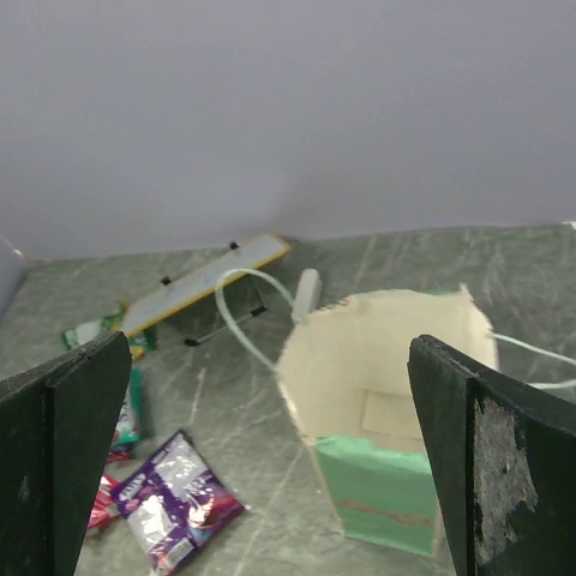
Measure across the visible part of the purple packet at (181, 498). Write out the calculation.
Real size ≈ 12.7 cm
Endpoints: (136, 535), (212, 473)
Apparent size = √((212 − 136)² + (535 − 473)²) = 98 px
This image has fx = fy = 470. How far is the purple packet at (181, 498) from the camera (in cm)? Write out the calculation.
Depth = focal length × real size ÷ apparent size = 470 × 12.7 ÷ 98 = 60.9 cm
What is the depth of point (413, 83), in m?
0.634
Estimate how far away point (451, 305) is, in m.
0.488
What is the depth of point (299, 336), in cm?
47.4
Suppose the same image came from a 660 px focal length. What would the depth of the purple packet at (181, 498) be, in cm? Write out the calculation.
Depth = focal length × real size ÷ apparent size = 660 × 12.7 ÷ 98 = 85.5 cm
